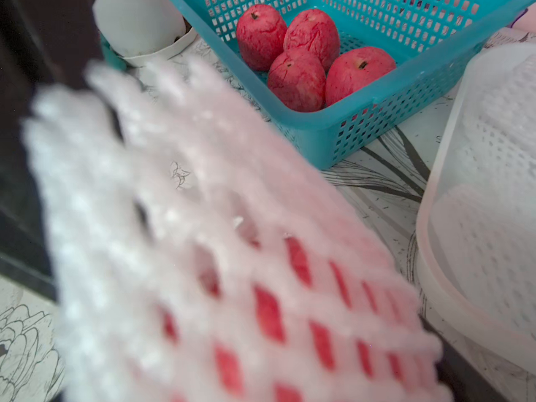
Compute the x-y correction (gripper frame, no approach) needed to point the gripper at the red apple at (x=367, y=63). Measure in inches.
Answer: 3.3in right; 1.8in up
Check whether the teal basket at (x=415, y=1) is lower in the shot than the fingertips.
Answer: no
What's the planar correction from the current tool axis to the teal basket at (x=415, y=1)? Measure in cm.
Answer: 16.3cm right; 9.5cm up
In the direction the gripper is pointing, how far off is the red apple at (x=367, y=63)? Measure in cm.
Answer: about 21.8cm
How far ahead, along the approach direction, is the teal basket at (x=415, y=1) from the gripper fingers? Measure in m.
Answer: about 0.319m
